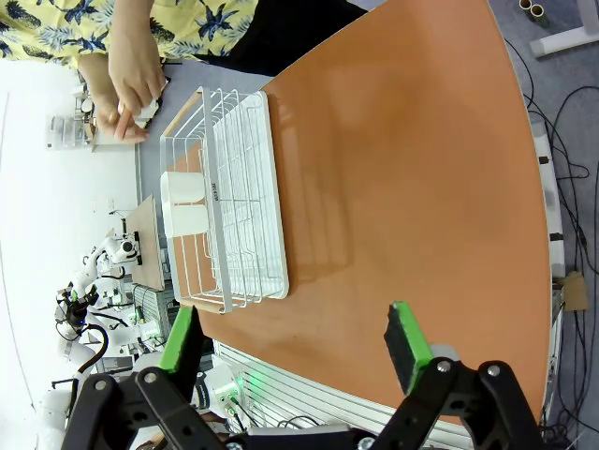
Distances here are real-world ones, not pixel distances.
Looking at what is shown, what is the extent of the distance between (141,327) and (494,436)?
7.197ft

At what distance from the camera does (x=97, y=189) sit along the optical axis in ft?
13.699

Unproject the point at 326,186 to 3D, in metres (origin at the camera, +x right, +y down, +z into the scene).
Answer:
(0.042, -0.074, 0.540)

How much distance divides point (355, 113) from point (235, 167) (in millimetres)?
347

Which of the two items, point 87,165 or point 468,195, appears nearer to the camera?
point 468,195

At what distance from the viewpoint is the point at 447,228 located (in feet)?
1.250

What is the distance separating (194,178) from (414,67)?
0.577 metres

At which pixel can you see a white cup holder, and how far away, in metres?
[184, 201], 0.770 metres

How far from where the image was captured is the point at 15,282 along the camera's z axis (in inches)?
129.39

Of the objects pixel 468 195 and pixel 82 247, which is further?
pixel 82 247

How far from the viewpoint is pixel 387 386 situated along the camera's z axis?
46.1 centimetres

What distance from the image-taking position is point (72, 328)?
979mm

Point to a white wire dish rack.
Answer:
[229,226]

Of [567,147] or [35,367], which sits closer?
[567,147]

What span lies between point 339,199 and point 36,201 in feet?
15.526

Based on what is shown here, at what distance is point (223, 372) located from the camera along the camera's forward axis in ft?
3.458

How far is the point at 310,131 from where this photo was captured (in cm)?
56.0

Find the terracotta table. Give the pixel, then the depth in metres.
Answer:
(412, 187), 0.418 metres

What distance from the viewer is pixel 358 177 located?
48.6cm

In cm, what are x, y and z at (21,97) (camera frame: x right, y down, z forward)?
(-392.1, -190.0, 332.4)
